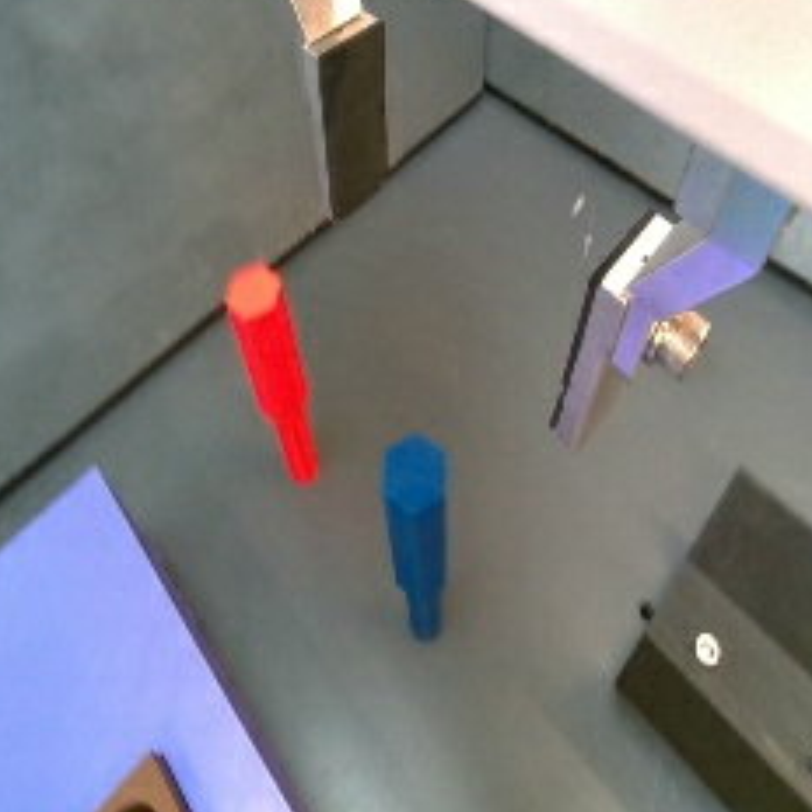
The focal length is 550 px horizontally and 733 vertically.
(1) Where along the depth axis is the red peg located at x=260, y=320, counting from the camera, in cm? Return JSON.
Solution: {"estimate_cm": 21.2}
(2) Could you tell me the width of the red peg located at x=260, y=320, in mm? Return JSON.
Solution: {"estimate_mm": 20}
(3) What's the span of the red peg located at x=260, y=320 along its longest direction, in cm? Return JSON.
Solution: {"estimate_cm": 9.8}
